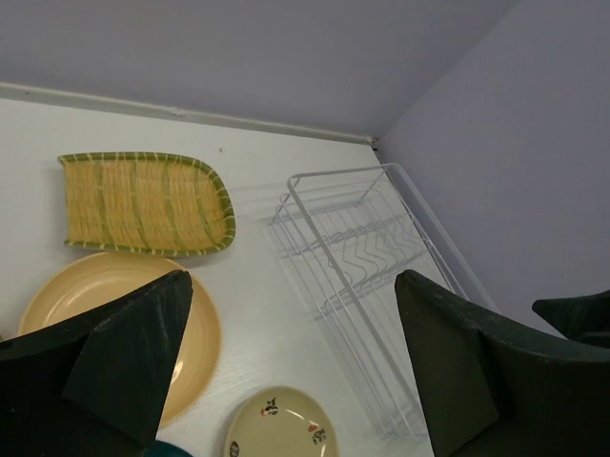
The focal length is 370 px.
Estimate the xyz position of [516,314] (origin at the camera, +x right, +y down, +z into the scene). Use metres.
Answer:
(0.435, 0.169, 0.773)

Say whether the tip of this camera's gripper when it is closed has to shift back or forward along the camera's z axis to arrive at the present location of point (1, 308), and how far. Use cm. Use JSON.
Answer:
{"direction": "forward", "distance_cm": 20.9}

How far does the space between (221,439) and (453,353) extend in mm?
393

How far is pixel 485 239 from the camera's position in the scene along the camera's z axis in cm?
80.9

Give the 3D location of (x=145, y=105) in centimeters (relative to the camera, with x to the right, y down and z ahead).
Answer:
(-26.5, -21.1, 60.5)

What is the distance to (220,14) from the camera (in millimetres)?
526

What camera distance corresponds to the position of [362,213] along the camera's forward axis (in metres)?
0.780

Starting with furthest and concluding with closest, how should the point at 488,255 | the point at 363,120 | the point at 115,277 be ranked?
the point at 363,120, the point at 488,255, the point at 115,277

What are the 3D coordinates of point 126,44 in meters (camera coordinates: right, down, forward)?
(-0.252, -0.263, 0.512)

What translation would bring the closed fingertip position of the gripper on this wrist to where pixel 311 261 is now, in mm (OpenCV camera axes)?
(12, 30, 477)

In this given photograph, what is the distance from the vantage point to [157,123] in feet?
1.953

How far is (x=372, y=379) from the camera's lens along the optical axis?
0.567m

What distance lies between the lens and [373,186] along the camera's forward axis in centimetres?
80.5

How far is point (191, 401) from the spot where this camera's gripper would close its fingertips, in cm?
32.6

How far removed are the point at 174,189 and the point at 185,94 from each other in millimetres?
200

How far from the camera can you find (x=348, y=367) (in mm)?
553

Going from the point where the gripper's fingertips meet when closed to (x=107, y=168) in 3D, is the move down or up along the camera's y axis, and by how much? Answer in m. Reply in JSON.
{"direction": "up", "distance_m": 0.100}

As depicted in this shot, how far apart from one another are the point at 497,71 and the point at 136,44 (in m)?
0.683

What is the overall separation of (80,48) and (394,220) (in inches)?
25.22

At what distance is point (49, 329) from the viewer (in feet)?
0.285

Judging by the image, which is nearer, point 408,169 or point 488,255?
point 488,255

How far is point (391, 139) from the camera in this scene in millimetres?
975

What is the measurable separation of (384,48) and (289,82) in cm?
19.6

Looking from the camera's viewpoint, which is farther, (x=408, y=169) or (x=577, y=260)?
(x=408, y=169)

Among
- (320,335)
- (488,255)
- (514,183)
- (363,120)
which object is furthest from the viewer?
(363,120)

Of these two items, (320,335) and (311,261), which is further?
(311,261)

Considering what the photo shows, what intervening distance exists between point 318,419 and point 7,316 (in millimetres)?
364
